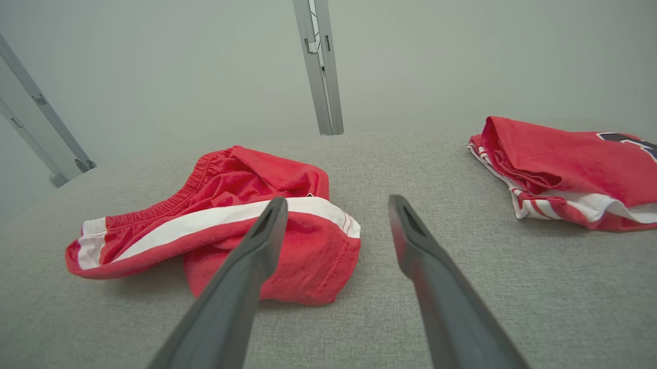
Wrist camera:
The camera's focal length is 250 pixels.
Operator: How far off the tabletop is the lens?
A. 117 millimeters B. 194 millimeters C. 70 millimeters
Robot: B.
